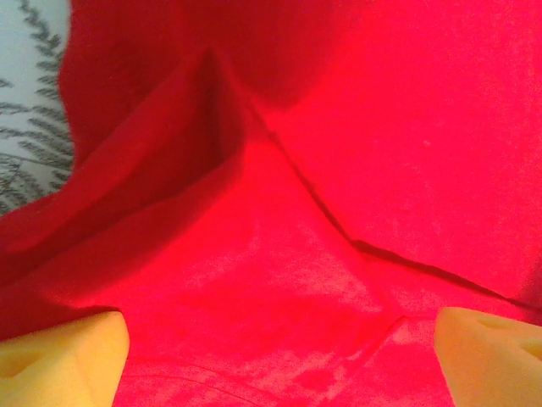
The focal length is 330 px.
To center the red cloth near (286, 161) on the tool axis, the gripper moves 4 millimetres right and 21 millimetres up.
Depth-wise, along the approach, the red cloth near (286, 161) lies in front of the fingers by 81 millimetres.
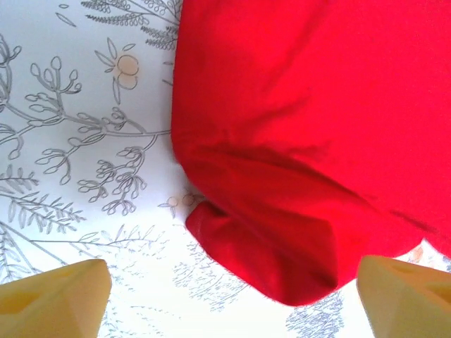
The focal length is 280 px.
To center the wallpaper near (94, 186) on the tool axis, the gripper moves 70 millimetres left and 3 millimetres up.
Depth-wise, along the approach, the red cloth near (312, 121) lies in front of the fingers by 114 millimetres.
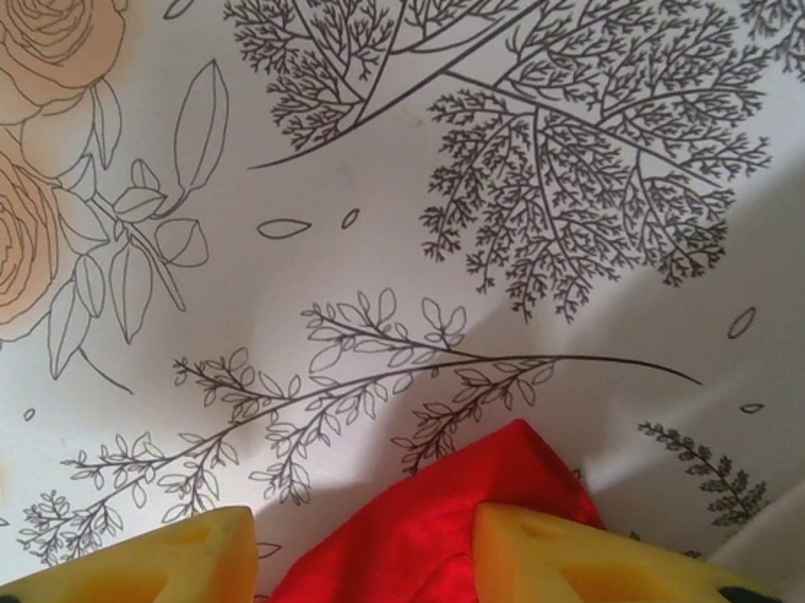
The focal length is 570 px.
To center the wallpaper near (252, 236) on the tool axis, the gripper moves 19 millimetres left and 44 millimetres up.
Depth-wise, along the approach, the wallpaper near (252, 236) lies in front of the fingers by 22 millimetres.
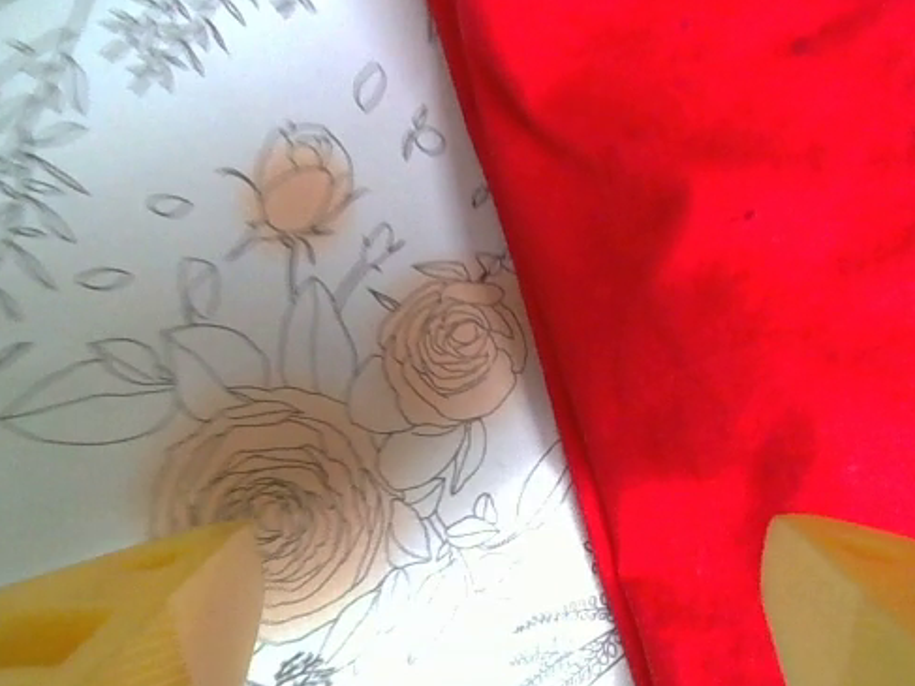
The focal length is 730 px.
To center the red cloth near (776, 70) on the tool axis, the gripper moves 48 millimetres right and 49 millimetres up.
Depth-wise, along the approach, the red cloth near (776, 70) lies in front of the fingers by 66 millimetres.
